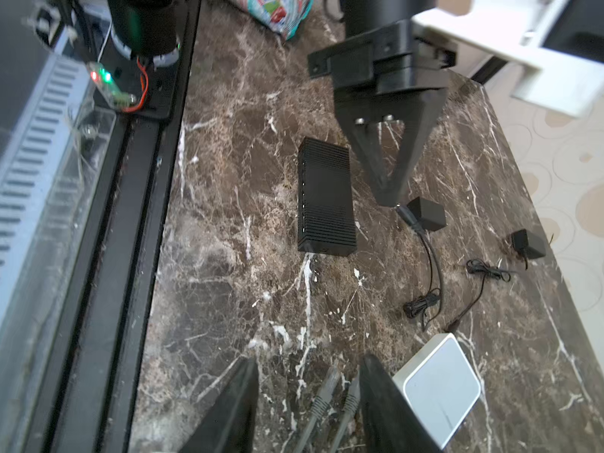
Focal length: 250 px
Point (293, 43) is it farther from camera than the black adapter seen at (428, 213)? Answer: yes
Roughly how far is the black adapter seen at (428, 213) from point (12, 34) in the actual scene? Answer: ~51.5 centimetres
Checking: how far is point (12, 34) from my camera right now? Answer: ~26.4 centimetres
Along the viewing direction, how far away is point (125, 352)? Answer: ~21.1 centimetres
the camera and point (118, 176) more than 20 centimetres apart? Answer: yes
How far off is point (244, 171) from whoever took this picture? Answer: ~31.0 centimetres
